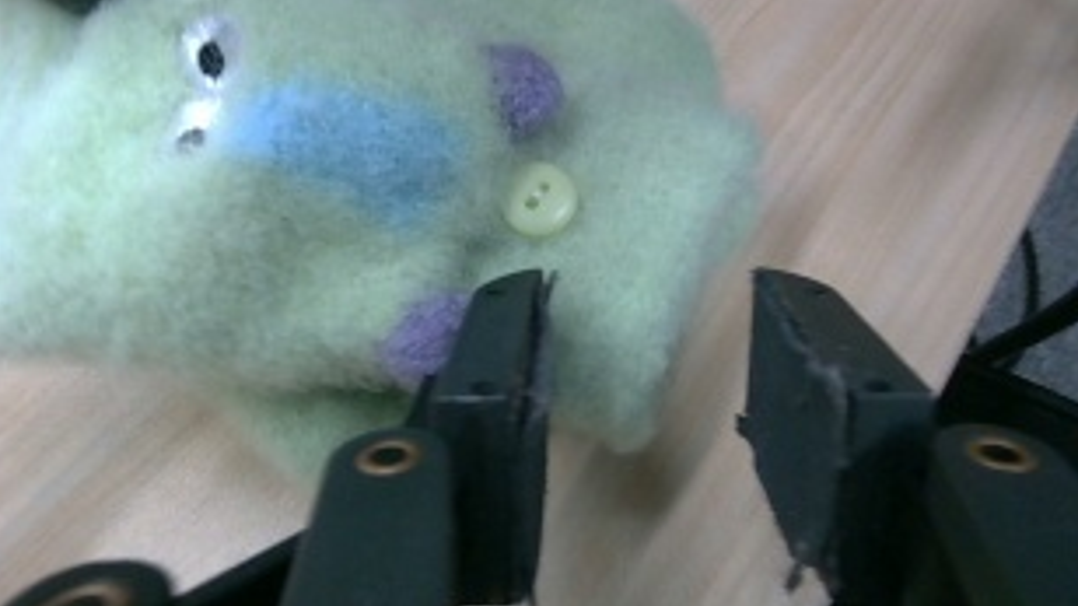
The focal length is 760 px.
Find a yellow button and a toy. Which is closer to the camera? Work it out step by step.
Yellow button: at (544, 201), depth ≈ 11.9 cm
Toy: at (330, 127), depth ≈ 9.6 cm
Depths: 9.6 < 11.9
Answer: toy
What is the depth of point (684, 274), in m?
0.110
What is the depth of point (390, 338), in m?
0.100
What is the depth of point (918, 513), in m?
0.071
